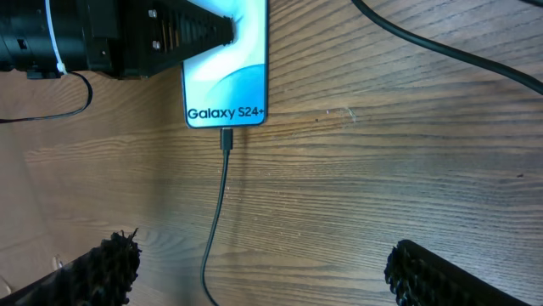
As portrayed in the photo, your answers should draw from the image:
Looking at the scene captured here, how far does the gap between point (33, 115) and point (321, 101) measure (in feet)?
2.194

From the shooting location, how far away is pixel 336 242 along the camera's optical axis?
0.266 metres

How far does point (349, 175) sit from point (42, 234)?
34.09 inches

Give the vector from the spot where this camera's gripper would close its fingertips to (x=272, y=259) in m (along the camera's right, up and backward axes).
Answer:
(0.004, -0.089, -0.222)

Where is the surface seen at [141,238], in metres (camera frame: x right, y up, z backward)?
(-0.221, -0.149, -0.473)

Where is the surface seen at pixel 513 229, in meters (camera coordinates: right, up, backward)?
(0.168, -0.053, -0.188)

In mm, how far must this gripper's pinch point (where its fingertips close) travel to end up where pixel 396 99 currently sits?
166

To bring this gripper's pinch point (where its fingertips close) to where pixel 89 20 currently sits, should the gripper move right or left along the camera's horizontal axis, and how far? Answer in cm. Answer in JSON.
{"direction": "left", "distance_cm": 10.9}

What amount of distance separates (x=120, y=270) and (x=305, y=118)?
197 millimetres

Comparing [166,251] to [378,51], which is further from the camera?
[166,251]

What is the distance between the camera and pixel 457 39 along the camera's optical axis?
17.9 cm

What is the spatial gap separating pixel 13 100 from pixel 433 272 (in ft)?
2.854

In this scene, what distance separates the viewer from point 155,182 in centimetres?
40.6

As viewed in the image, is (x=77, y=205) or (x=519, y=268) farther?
(x=77, y=205)

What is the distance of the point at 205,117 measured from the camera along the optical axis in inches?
10.38

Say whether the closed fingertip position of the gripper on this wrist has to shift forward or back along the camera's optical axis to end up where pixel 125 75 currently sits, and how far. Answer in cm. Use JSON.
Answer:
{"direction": "forward", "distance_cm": 9.6}

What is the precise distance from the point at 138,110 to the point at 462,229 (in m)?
0.392

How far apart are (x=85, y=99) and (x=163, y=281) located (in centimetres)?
33.5

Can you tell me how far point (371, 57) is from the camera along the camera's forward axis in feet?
0.687

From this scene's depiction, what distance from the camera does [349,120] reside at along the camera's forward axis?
230 mm

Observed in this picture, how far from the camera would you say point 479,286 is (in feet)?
0.207

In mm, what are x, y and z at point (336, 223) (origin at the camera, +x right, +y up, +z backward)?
(63, -67, -260)

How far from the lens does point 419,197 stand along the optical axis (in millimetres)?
215

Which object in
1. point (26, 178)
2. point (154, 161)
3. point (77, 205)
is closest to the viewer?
point (154, 161)

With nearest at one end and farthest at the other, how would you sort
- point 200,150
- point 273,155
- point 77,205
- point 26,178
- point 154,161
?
point 273,155
point 200,150
point 154,161
point 77,205
point 26,178

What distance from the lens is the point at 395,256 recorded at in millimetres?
95

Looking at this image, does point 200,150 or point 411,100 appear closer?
point 411,100
